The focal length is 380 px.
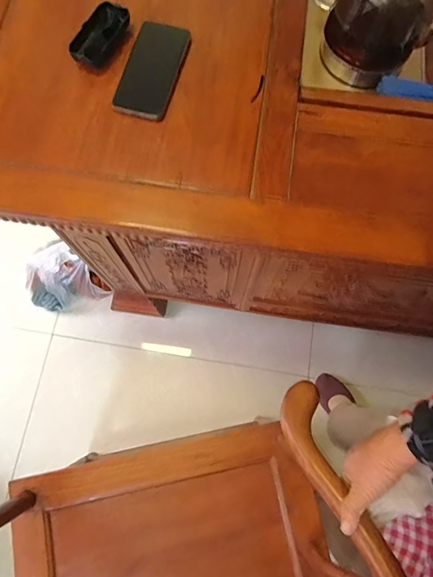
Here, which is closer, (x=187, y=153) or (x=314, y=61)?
(x=187, y=153)

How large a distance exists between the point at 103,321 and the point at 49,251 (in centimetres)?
26.2

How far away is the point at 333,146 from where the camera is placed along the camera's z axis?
1.809 feet

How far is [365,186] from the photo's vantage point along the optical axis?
0.537 meters

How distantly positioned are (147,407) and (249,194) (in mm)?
821

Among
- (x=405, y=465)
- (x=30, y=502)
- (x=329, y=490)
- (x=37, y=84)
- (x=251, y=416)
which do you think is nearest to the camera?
(x=405, y=465)

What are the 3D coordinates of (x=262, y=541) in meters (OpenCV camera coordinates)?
(0.084, 0.465, 0.694)

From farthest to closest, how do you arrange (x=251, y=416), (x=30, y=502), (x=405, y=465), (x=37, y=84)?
(x=251, y=416) → (x=30, y=502) → (x=37, y=84) → (x=405, y=465)

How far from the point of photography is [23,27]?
59.5cm

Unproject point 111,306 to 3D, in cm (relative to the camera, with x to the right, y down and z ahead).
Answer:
(-32.8, 5.5, 118.3)

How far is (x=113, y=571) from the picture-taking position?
26.75 inches

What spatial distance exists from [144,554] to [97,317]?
672 millimetres

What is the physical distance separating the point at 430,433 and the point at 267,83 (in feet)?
1.723

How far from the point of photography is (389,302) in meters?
0.832

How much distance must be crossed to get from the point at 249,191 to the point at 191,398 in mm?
789

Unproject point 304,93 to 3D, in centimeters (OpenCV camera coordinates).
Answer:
(13.7, -30.4, 59.0)

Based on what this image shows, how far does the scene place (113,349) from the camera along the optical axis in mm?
1159

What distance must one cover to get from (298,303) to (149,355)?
513 mm

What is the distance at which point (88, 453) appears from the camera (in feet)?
3.434

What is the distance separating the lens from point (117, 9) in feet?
1.917

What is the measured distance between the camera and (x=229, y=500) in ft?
2.284

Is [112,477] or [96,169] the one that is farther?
[112,477]
